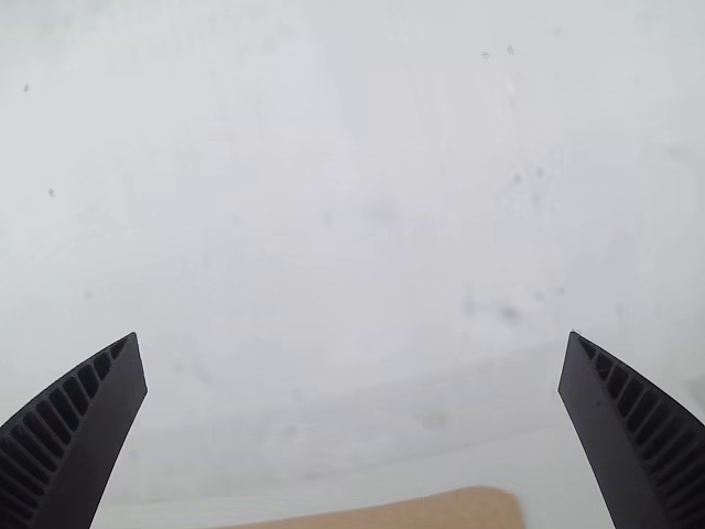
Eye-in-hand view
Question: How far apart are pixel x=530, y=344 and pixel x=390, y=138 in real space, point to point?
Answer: Measured in 3D, the distance from pixel x=530, y=344 to pixel x=390, y=138 is 30.8 cm.

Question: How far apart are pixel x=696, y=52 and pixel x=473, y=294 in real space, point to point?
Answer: Measured in 3D, the distance from pixel x=696, y=52 to pixel x=473, y=294 is 43.7 cm.

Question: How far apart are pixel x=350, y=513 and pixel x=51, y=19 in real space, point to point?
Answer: Measured in 3D, the distance from pixel x=350, y=513 to pixel x=51, y=19 is 67.2 cm.

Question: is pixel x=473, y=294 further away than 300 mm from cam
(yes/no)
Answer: yes

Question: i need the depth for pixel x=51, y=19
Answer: The z-distance from the camera to pixel x=51, y=19 is 61.3 cm.

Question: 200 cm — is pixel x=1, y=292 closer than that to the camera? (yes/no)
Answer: yes

